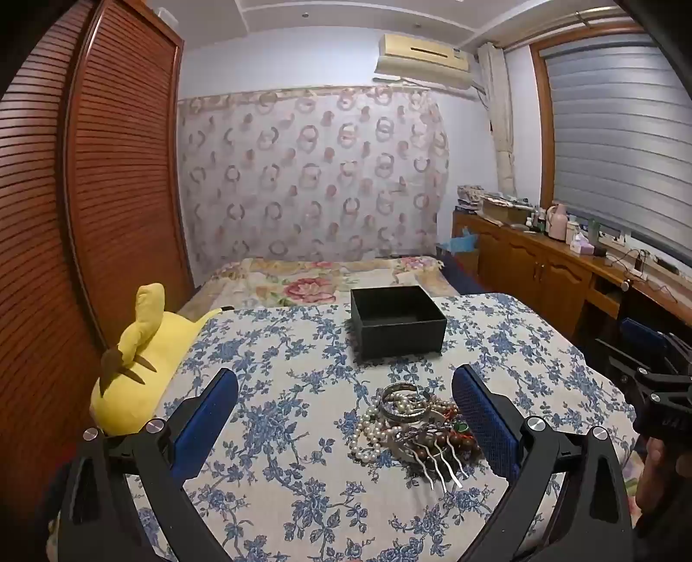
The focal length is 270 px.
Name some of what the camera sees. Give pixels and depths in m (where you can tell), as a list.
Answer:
- black box (398, 321)
- jewelry (415, 425): 0.268 m
- yellow plush toy (138, 358): 0.470 m
- slatted wooden wardrobe (107, 172)
- floral cover (319, 276): 1.430 m
- metal bangle (404, 400)

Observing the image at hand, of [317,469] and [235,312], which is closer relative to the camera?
[317,469]

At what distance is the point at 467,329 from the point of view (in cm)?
44.5

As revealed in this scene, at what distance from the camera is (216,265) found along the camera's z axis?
2186 millimetres

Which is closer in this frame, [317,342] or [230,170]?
[317,342]

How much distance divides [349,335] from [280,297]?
828 mm

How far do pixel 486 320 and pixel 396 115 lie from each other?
2109 millimetres

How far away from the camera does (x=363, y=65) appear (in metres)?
1.645

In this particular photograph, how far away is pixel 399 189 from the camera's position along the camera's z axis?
213.6 centimetres

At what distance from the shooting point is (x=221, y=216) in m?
2.023

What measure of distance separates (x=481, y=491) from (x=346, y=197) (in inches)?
86.42

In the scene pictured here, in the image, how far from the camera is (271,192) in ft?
6.619

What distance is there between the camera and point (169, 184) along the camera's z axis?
1.011 meters

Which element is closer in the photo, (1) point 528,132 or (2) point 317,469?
(2) point 317,469

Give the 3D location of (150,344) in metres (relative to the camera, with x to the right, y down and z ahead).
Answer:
(-0.481, 0.123, 0.518)

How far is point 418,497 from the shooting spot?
0.610ft

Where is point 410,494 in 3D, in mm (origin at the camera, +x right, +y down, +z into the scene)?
(60, 186, 190)

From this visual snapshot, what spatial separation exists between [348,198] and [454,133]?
119.6 cm
